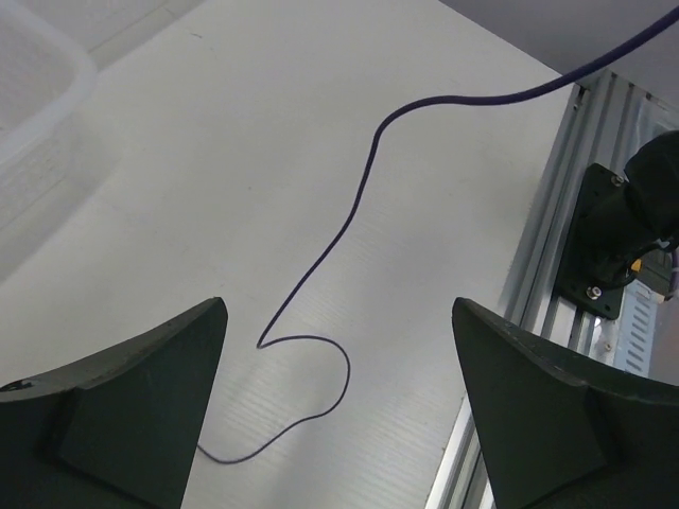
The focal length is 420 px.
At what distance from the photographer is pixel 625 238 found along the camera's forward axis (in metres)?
0.40

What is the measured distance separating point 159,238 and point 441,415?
10.98 inches

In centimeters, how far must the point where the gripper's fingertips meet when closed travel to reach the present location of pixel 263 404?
19.4

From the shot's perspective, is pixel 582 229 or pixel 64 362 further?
pixel 582 229

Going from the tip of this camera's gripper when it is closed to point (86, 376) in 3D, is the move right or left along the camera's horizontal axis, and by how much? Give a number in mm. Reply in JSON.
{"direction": "left", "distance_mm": 45}

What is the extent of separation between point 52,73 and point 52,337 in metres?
0.19

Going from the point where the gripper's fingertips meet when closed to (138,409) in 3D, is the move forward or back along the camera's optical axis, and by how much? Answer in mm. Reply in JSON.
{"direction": "back", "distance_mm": 61}

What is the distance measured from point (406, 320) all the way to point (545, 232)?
0.20 m

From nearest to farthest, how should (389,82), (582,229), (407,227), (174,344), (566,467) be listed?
(566,467)
(174,344)
(407,227)
(582,229)
(389,82)

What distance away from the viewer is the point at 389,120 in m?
0.45

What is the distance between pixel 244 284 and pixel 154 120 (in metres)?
0.18

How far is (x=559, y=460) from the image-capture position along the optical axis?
0.08 m

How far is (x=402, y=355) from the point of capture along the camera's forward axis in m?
0.36

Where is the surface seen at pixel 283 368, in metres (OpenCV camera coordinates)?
(-0.035, 0.080, 0.330)

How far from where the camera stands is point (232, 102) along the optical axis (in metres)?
0.41

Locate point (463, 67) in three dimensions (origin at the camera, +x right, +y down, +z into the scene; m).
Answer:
(0.175, -0.256, 0.518)

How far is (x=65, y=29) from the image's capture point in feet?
1.15

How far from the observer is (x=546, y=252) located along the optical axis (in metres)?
0.43

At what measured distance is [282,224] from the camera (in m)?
0.38

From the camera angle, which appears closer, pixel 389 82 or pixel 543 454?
pixel 543 454

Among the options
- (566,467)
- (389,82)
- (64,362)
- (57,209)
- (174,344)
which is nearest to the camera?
(566,467)

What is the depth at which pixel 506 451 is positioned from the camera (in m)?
0.10

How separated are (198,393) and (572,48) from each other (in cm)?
71.9

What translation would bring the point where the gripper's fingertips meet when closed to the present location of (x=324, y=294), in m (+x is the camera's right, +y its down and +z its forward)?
(-0.001, 0.006, 0.211)

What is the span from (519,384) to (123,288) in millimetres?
309

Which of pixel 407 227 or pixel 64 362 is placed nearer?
pixel 64 362

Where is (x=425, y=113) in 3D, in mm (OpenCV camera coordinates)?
(113, -176, 468)
